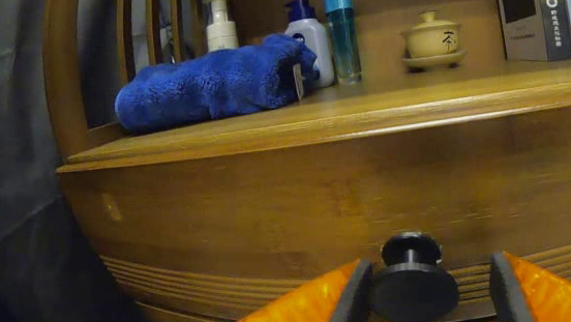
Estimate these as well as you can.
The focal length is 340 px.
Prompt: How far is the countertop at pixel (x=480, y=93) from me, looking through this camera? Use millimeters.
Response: About 138mm

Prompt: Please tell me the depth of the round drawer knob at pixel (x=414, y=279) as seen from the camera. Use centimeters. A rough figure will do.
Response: About 13cm

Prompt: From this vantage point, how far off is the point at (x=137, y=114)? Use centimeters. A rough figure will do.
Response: About 30cm

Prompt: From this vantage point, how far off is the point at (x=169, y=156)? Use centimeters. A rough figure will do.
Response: About 21cm

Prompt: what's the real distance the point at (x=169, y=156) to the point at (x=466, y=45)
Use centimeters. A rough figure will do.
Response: About 45cm

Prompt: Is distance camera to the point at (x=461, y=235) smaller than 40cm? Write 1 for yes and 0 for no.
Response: 1

